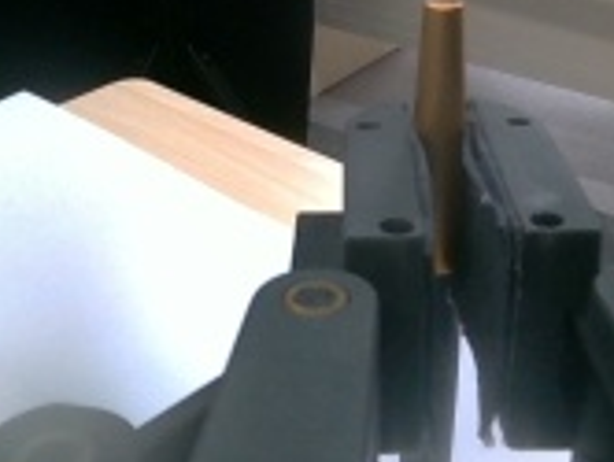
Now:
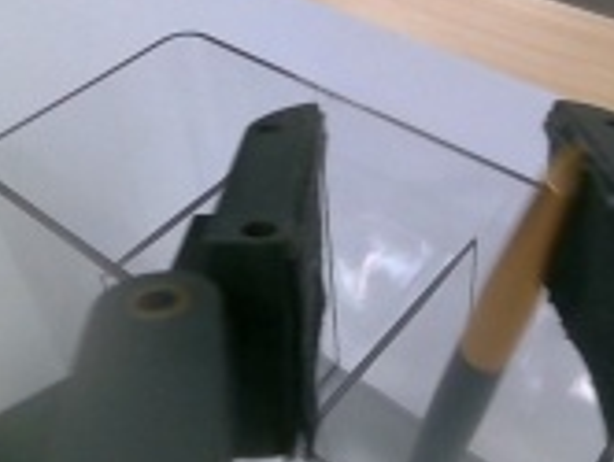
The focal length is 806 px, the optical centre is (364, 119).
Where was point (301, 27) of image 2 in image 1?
hidden
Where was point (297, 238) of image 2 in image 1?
on the gripper
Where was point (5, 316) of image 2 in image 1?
out of view
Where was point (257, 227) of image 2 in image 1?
on the gripper
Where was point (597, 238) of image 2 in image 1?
on the gripper
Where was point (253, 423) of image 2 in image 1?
on the gripper
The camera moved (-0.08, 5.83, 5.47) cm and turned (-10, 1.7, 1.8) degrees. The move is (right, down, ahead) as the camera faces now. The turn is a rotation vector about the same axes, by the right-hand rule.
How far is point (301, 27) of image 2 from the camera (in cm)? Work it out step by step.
Match in image 1: hidden, so can't triangulate
Estimated depth: about 38.5 cm
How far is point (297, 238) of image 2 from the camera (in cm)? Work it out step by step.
Match in image 1: it moves with the camera, so can't triangulate
Estimated depth: about 7.9 cm
